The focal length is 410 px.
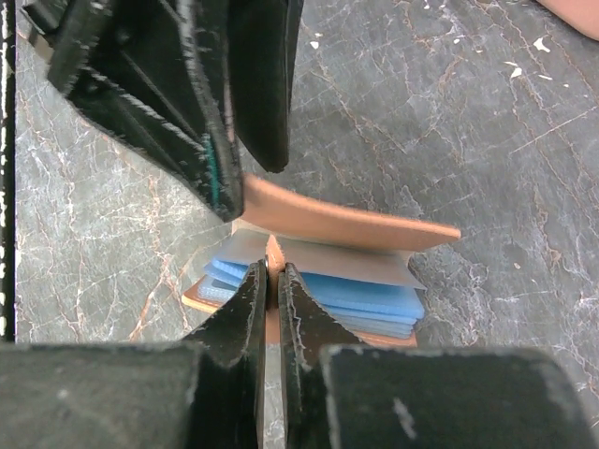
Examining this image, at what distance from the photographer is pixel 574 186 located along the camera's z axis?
0.803 feet

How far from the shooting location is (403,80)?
26.2 cm

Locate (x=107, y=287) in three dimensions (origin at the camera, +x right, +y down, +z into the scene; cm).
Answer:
(-11.7, 3.8, 23.8)

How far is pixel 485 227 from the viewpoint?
0.790 ft

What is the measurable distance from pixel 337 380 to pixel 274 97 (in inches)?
6.03

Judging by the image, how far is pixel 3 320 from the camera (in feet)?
0.772

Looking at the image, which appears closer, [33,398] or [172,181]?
[33,398]

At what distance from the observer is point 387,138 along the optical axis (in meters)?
0.254

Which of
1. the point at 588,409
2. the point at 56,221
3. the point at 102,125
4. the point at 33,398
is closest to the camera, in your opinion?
the point at 33,398

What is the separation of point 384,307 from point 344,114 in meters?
0.137

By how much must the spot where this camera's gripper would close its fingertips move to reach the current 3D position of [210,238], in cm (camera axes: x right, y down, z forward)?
(-4.5, -0.9, 9.4)

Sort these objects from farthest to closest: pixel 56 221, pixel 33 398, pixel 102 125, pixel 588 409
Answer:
pixel 56 221, pixel 588 409, pixel 102 125, pixel 33 398

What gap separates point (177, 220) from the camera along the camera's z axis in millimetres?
246

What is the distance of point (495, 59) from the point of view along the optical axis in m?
0.263

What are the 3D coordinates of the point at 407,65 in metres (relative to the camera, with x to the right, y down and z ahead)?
(0.069, -0.103, 0.264)

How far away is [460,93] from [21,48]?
0.989 feet

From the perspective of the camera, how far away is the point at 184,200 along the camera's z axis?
0.248m

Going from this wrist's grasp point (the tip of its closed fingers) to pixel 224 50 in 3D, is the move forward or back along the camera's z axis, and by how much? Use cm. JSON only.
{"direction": "back", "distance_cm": 2.6}

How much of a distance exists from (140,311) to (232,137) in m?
0.140

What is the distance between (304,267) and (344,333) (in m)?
0.089

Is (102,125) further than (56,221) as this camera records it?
No

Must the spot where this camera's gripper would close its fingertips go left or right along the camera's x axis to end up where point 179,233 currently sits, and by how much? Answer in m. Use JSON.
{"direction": "left", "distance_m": 0.064}

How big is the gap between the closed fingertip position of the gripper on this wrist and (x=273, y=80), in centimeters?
7.7

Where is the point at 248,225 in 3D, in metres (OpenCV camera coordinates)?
(-0.029, 0.001, 0.225)

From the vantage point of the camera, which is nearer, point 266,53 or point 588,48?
point 266,53

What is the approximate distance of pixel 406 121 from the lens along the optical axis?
0.839 ft

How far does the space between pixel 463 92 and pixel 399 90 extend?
0.131 feet
